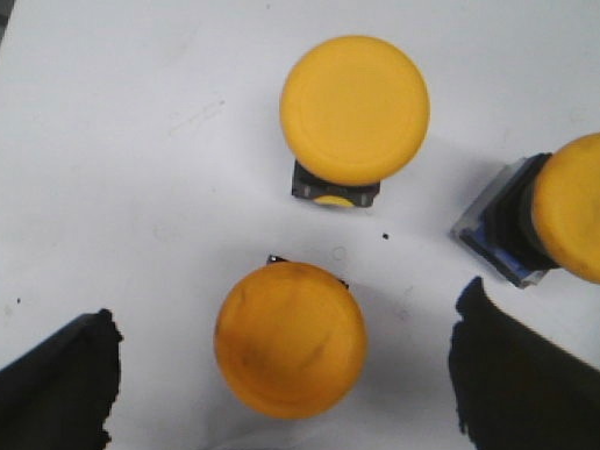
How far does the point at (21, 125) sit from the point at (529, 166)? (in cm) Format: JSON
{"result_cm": 18.5}
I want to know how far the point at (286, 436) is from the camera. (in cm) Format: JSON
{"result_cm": 21.2}
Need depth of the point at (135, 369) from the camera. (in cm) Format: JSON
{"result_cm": 21.2}
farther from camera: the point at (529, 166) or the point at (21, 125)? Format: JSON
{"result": "point at (21, 125)"}
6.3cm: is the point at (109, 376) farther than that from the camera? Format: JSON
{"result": true}
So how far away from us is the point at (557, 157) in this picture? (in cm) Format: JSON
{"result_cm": 14.8}
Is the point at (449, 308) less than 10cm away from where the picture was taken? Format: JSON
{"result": false}
